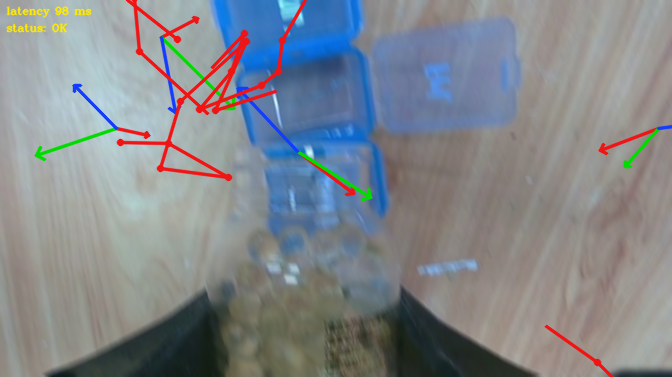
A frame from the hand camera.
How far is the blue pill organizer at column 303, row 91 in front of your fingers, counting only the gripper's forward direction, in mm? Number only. 41
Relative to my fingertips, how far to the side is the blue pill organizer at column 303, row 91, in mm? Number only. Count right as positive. -1
